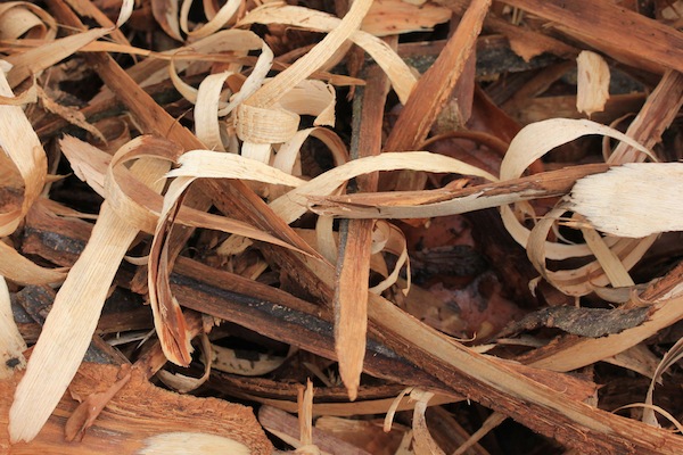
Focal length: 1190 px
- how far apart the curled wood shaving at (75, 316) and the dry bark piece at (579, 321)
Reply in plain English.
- The direct distance between the curled wood shaving at (75, 316) and the dry bark piece at (579, 321) works out to 19.8 cm.
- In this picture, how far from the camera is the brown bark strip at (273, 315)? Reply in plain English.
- The brown bark strip at (273, 315) is at a depth of 48.9 cm.
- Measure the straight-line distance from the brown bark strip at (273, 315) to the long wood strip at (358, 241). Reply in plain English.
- A string stretched from the brown bark strip at (273, 315) to the long wood strip at (358, 241) would measure 4.9 cm.
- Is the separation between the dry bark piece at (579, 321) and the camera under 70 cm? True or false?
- true
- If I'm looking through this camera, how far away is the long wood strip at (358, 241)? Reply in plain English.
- Relative to the camera, the long wood strip at (358, 241) sits at a depth of 47.3 cm.
